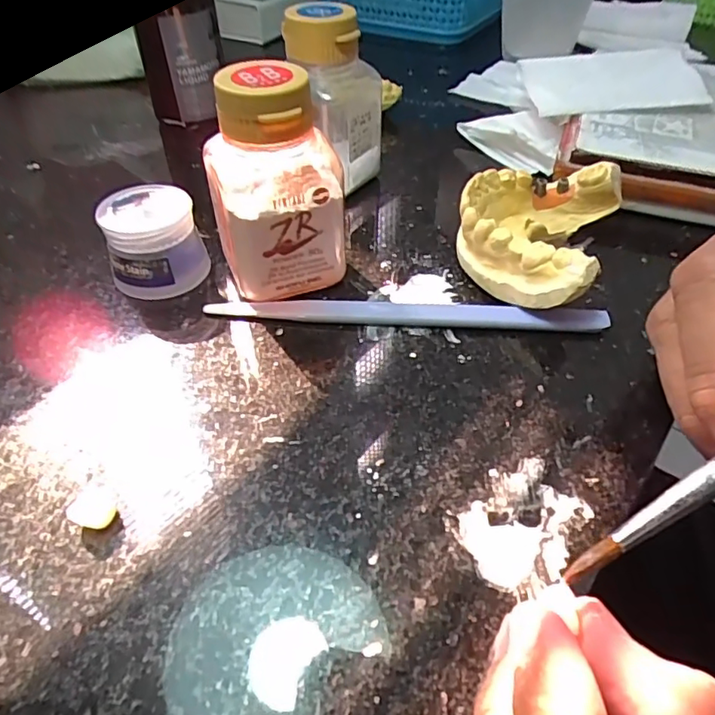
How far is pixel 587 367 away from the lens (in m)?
0.180

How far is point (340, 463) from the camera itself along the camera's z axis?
15.4 centimetres

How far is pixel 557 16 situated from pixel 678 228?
0.198m

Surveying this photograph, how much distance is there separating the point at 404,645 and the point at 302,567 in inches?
1.16

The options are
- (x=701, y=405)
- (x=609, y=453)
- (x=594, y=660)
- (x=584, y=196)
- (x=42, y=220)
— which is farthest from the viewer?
(x=42, y=220)

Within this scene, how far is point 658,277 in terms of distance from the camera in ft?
0.704

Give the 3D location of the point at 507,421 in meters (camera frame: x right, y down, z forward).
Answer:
(0.044, 0.019, 0.164)

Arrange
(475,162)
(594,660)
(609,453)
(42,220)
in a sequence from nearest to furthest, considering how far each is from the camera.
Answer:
1. (594,660)
2. (609,453)
3. (475,162)
4. (42,220)

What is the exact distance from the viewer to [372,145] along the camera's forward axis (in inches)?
9.89

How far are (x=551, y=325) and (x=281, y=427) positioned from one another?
0.322 ft

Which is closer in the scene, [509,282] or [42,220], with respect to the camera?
[509,282]

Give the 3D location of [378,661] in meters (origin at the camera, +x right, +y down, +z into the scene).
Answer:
(0.004, 0.066, 0.119)

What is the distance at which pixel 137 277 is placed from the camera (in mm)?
198

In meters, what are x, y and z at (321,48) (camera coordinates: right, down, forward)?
(-0.014, -0.120, 0.215)

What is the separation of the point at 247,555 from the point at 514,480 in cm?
7.3

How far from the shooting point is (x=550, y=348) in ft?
0.613

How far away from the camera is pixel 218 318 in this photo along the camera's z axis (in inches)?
7.69

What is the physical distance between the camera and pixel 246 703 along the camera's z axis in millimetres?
113

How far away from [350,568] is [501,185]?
0.500ft

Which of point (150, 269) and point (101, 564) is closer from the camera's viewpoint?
point (101, 564)

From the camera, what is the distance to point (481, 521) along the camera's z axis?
0.141 m

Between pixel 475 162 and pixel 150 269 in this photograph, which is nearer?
pixel 150 269
